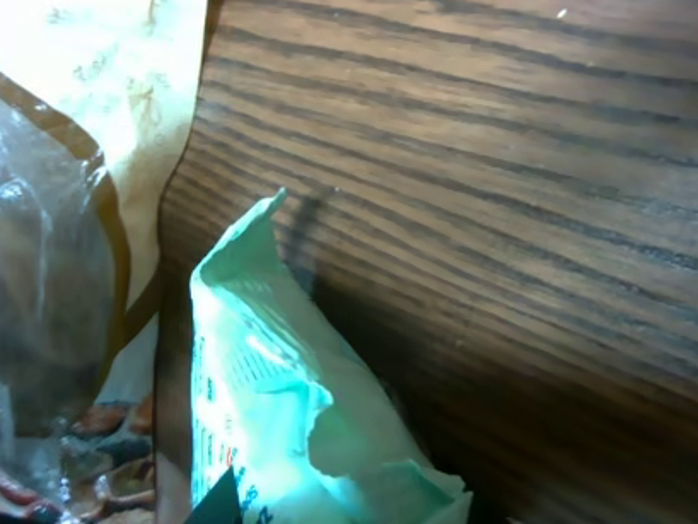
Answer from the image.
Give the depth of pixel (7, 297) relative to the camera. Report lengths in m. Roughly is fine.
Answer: Close to 0.14 meters.
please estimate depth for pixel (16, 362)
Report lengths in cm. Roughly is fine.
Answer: The camera is 15 centimeters from pixel (16, 362).
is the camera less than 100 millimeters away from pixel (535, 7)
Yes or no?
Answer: Yes
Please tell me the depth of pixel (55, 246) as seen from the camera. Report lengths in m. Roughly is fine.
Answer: 0.14 meters from the camera.
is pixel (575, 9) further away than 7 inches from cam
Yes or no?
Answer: No
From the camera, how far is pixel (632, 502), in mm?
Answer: Close to 79 millimeters.
